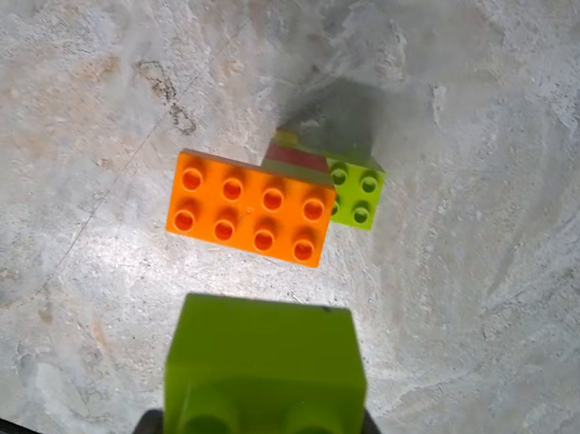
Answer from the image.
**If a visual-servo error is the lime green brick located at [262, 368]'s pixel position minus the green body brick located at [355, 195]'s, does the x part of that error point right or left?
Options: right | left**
left

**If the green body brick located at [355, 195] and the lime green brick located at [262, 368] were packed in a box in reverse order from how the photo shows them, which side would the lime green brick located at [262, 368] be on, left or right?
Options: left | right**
right

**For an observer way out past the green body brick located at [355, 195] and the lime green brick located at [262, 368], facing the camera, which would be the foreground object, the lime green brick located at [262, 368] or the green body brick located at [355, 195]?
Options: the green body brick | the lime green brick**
the green body brick

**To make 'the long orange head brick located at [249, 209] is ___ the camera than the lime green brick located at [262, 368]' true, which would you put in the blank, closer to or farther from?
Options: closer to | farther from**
farther from

